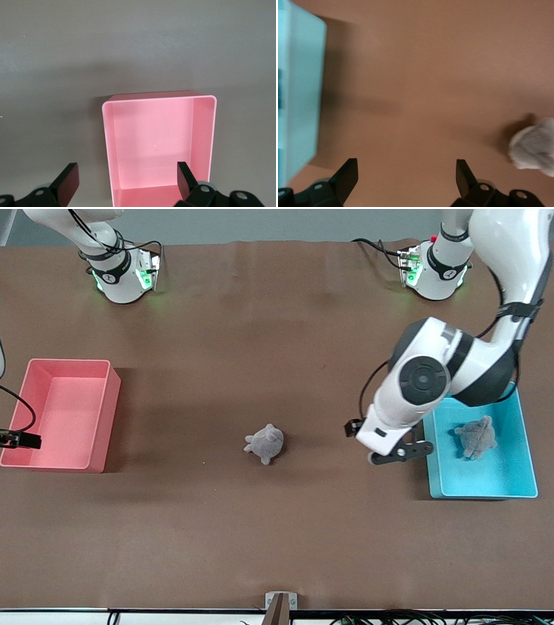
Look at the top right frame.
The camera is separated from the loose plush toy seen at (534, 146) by 310 millimetres.
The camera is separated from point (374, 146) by 374 millimetres.
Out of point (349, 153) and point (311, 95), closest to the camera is point (311, 95).
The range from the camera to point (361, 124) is 363 millimetres.
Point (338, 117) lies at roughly 361 millimetres from the camera.
